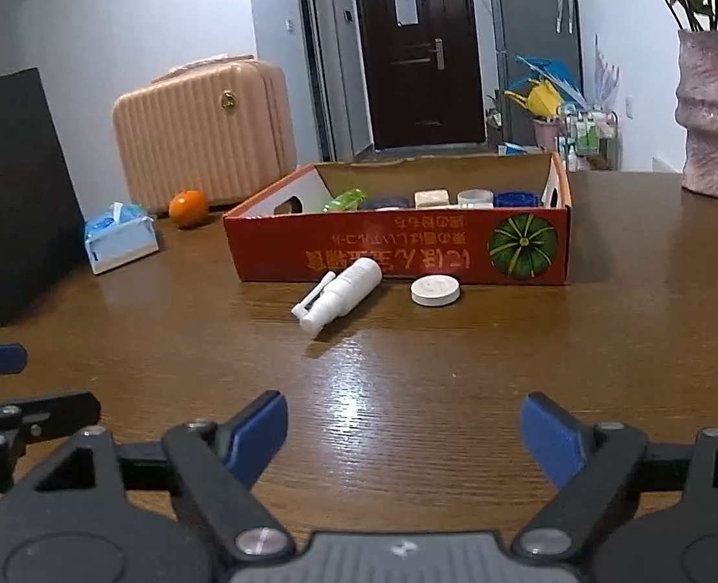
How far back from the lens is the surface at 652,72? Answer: 129.2 centimeters.
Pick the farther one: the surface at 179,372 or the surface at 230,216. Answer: The surface at 230,216.
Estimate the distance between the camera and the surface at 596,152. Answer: 185.7 centimeters.
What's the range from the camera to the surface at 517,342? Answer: 32.4 centimeters.
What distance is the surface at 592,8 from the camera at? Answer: 204.2 centimeters.
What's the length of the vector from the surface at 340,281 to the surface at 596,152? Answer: 189.5 centimeters.
